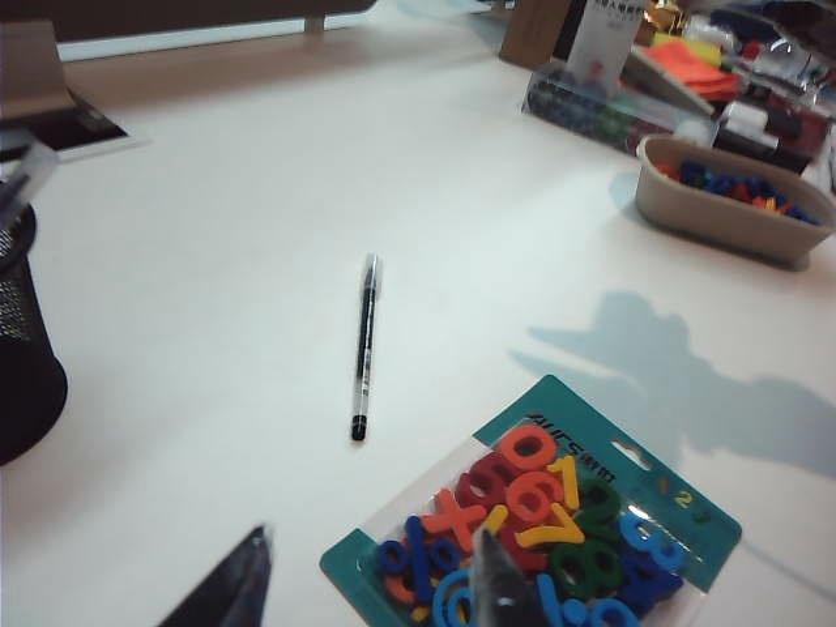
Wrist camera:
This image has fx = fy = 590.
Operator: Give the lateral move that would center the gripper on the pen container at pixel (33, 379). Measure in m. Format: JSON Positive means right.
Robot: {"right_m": -0.170}
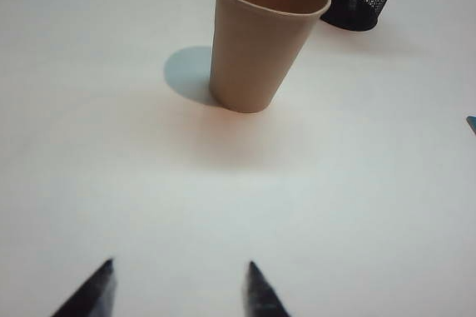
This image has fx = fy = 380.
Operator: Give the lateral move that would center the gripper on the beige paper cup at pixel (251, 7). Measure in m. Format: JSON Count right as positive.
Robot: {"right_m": 0.028}
